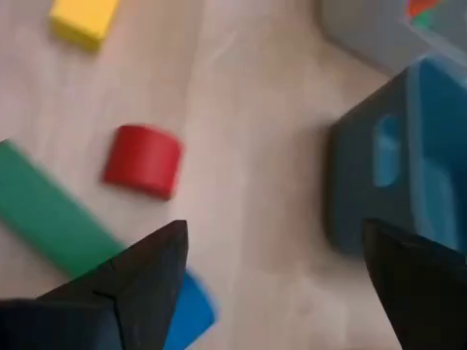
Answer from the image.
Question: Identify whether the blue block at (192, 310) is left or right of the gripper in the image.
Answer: left

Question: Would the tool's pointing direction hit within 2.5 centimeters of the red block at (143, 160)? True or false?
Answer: false

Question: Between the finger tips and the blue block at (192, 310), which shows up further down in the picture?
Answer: the blue block at (192, 310)

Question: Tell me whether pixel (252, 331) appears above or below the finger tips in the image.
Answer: below

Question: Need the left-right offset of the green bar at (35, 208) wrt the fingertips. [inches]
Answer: left: 3.7 inches

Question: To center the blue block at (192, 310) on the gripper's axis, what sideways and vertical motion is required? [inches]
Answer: left: 1.3 inches and down: 2.2 inches

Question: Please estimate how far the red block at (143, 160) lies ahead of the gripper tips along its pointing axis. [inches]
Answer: 1.9 inches

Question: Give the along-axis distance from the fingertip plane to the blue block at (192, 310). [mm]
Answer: 20 millimeters

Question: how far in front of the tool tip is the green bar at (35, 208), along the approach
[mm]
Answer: 20 millimeters

